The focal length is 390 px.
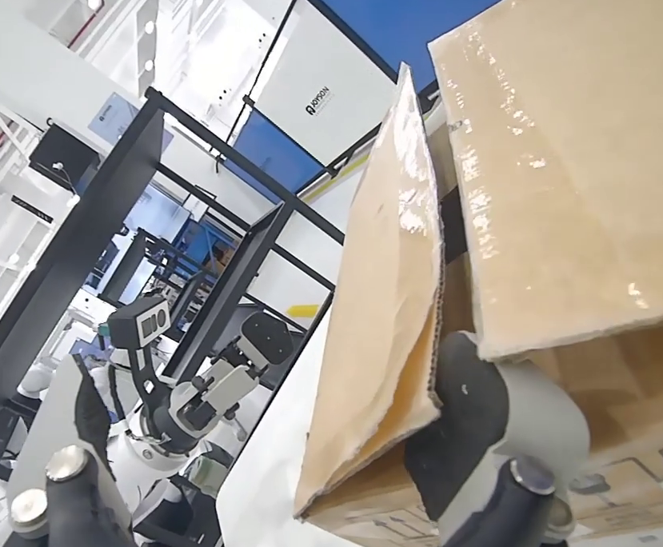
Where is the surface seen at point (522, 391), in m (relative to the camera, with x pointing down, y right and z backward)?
(0.025, 0.039, -0.082)

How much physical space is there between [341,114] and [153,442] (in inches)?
131.61

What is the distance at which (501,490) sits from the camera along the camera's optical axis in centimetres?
6.9

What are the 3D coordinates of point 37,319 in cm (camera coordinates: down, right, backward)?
(9.8, -62.3, -74.7)

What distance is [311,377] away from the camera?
596 mm

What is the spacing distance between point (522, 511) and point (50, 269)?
2.716 ft

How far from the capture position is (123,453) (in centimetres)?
33.2

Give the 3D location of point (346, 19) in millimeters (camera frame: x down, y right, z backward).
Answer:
(-1578, 84, -2548)

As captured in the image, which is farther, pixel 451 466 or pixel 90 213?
pixel 90 213

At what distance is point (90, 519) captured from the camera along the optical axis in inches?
2.40

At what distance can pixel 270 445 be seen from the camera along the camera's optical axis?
1.864 ft

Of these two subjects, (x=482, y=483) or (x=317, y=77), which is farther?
(x=317, y=77)

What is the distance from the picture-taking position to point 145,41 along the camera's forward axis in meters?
5.145

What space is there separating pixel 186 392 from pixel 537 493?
305mm

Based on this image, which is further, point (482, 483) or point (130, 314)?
point (130, 314)

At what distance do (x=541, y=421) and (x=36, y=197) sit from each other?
19.709 ft

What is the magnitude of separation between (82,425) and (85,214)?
0.758 meters

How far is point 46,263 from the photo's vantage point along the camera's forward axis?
0.663 metres

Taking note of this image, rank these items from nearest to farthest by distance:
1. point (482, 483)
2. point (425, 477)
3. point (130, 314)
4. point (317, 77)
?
point (482, 483)
point (425, 477)
point (130, 314)
point (317, 77)

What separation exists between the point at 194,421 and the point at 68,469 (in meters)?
0.268

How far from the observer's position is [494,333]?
9.5cm

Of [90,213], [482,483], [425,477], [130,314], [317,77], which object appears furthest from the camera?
[317,77]

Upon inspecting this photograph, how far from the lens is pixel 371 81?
9.580 ft
